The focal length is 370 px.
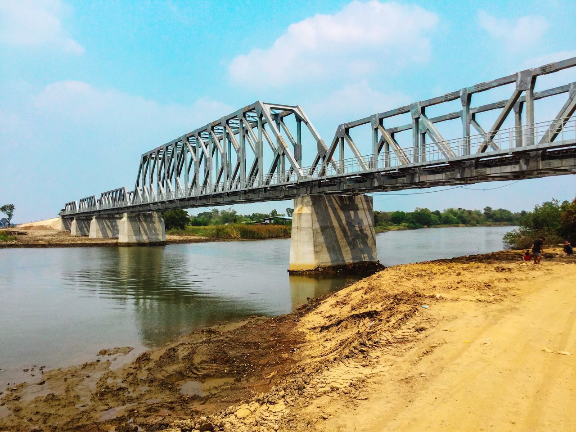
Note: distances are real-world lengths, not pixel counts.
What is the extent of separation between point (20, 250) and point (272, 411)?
256 feet

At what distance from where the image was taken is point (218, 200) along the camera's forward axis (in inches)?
1941

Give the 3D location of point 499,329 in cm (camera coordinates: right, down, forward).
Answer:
(451, 242, 783)

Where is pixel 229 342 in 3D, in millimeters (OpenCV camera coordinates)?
(-1906, 4129, 12000)

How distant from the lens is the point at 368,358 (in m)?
7.24

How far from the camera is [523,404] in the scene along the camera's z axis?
522cm

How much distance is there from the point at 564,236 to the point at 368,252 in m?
17.0

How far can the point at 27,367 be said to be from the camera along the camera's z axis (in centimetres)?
1091

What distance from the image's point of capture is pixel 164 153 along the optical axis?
73938 millimetres

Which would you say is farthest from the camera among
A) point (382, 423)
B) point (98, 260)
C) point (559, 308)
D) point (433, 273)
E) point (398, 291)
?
point (98, 260)

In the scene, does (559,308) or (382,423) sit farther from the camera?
(559,308)

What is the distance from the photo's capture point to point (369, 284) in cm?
1476

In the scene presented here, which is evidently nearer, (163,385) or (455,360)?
(455,360)

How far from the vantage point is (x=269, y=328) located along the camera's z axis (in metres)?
13.5

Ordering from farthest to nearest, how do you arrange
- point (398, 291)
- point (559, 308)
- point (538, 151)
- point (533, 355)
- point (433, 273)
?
point (538, 151), point (433, 273), point (398, 291), point (559, 308), point (533, 355)

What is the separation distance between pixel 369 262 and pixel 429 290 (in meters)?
21.9

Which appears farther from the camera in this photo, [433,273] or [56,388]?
[433,273]

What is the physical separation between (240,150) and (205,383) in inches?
1538

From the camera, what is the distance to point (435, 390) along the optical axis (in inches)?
230

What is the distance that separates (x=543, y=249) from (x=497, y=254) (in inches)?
162

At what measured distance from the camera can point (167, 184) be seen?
67.2 m

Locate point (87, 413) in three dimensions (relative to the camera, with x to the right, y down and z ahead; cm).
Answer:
(-428, 421, 781)

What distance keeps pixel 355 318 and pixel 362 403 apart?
5000mm
